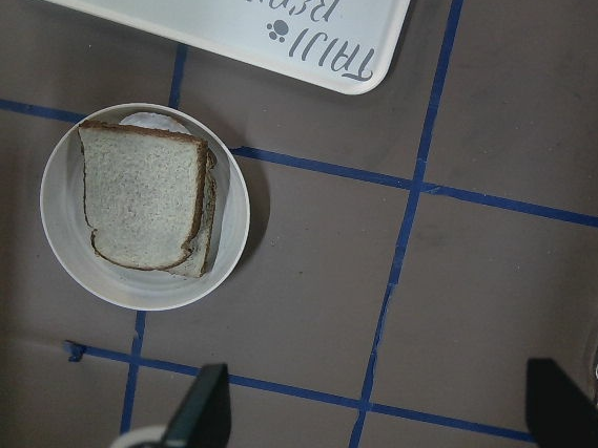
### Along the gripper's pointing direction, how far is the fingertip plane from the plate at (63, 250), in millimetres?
314

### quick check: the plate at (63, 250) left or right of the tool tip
left

